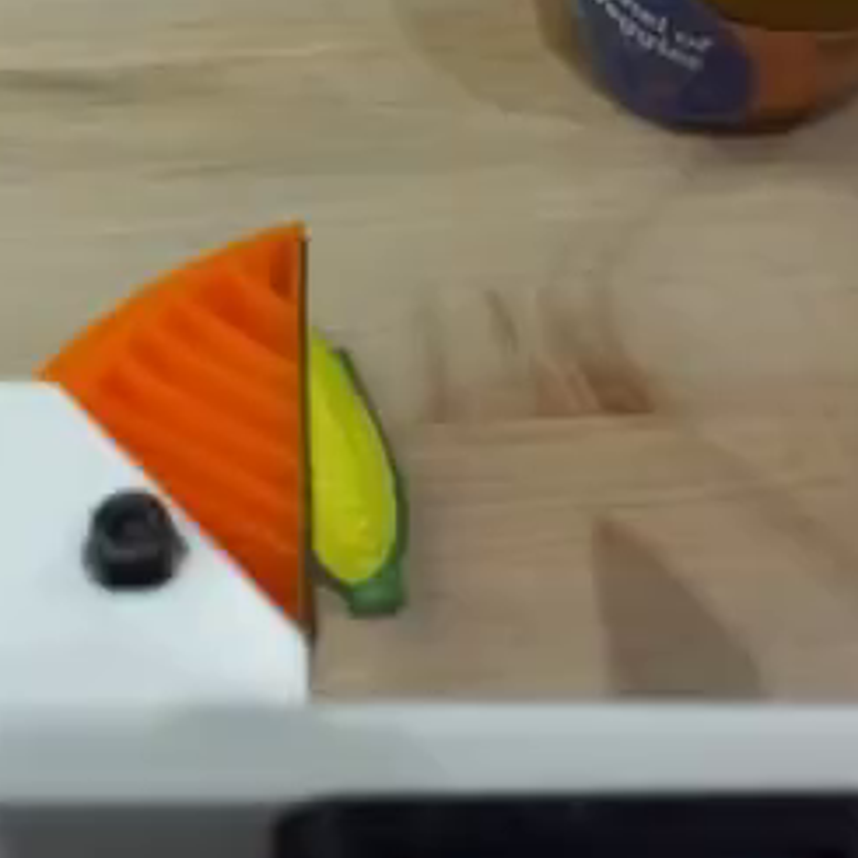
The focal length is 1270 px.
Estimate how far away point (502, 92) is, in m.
0.483
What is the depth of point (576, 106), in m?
0.481
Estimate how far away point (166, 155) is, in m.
0.464
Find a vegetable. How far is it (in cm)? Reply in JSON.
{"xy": [355, 478], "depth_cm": 37.1}
